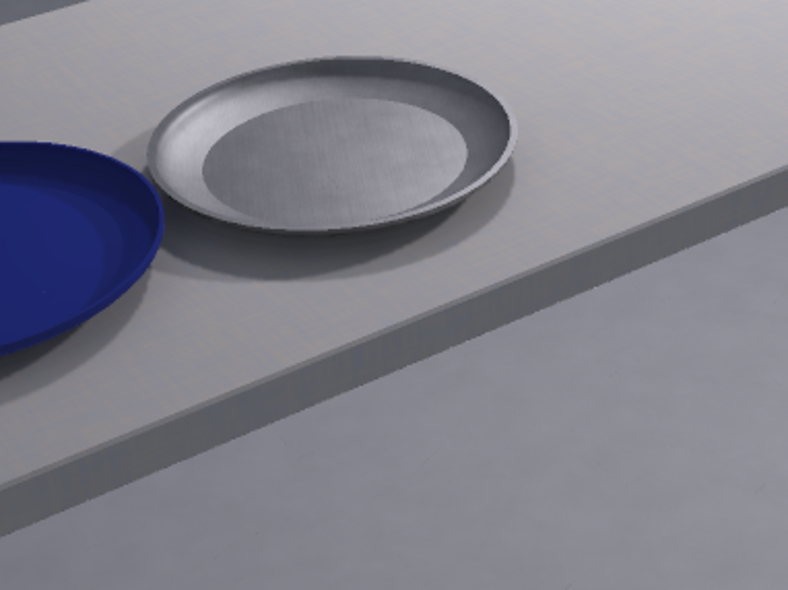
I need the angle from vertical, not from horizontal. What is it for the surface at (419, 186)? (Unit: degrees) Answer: 90°
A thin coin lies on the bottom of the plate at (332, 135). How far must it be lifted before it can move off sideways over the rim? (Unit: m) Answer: 0.016 m
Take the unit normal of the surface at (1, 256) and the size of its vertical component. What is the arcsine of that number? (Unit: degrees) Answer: 90°
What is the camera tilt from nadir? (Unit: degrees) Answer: 57°
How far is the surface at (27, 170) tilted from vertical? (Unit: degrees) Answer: 68°
